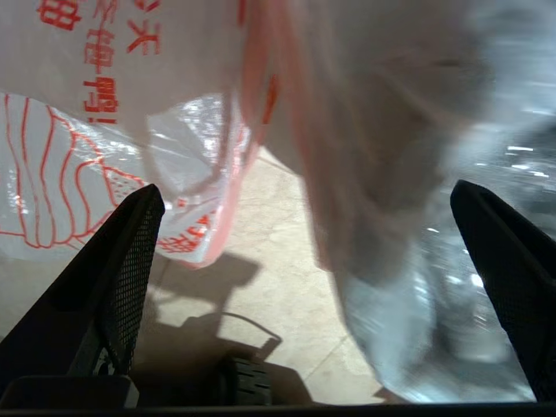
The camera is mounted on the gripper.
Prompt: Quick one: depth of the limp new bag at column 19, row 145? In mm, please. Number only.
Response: 290

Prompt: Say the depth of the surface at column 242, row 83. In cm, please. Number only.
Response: 31.9

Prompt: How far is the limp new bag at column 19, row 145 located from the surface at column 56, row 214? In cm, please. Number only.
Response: 6.0

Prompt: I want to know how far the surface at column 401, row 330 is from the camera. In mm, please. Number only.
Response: 217

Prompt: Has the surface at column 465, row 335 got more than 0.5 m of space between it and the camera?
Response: no

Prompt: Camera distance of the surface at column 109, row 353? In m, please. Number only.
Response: 0.097

